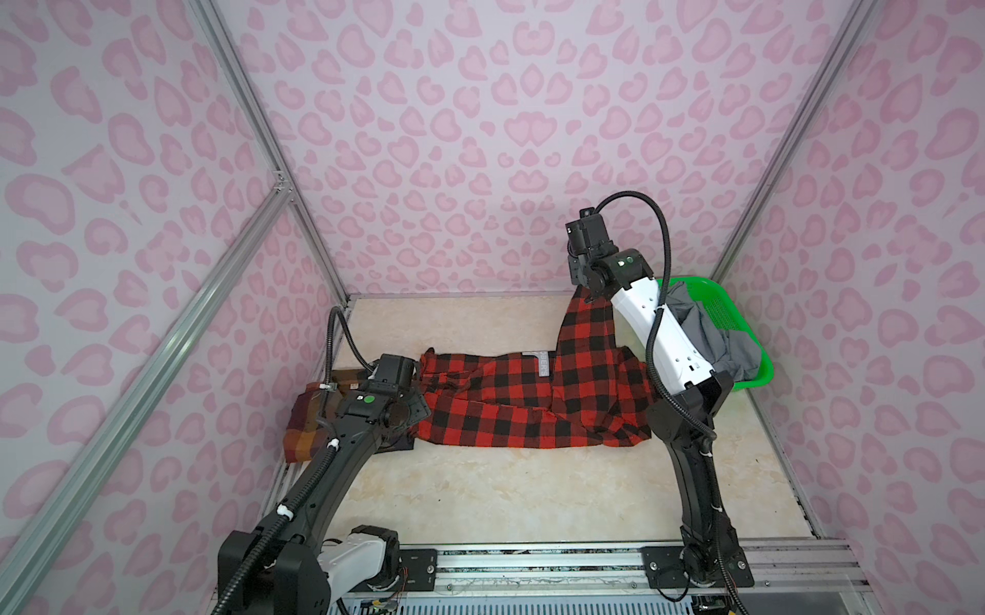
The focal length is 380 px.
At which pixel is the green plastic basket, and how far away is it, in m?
(703, 291), 1.134 m
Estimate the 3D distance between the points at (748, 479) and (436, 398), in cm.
74.3
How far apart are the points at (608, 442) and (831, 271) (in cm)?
60.4
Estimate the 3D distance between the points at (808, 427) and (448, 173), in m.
1.047
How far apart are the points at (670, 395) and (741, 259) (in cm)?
74.5
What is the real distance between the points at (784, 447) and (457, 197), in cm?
103.9
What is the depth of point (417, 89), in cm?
82.5
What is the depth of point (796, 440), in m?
0.910
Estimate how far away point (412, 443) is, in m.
0.910
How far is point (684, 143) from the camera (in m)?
0.910
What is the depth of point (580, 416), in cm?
90.6
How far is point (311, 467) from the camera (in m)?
0.478
